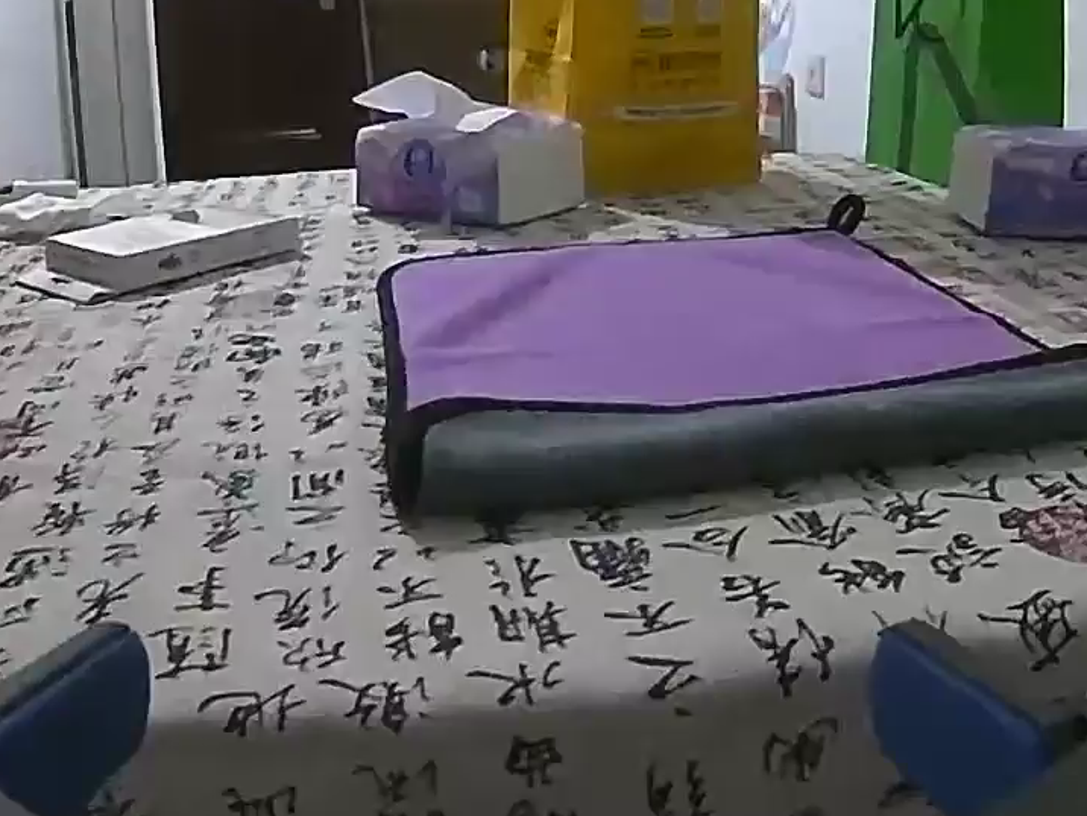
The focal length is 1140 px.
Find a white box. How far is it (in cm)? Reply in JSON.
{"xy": [126, 256], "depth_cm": 60.9}
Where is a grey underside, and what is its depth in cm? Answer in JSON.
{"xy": [489, 462], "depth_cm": 34.7}
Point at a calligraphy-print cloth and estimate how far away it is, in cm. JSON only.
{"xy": [557, 722], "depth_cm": 25.5}
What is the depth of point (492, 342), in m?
0.496
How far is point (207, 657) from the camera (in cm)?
27.1
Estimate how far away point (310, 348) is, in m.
0.515
